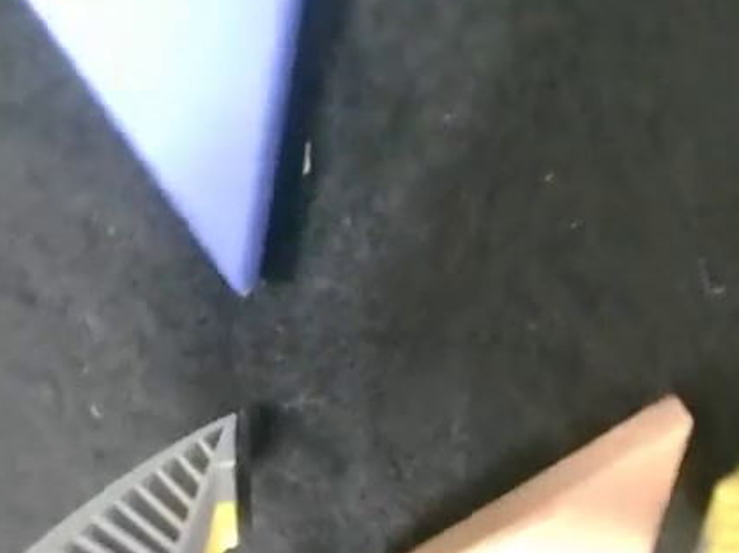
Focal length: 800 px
<question>The spot at (257, 112): more than 2 inches from the lens or not? (yes/no)</question>
<answer>yes</answer>
<question>The pink triangle located at (550, 539): more than 8 inches from the lens or not? (yes/no)</question>
<answer>no</answer>
<question>The spot at (697, 350): more than 2 inches from the lens or not? (yes/no)</question>
<answer>yes</answer>
<question>The spot at (310, 253): more than 3 inches from the lens or not? (yes/no)</question>
<answer>yes</answer>
<question>The spot at (308, 393): more than 8 inches from the lens or not? (yes/no)</question>
<answer>no</answer>
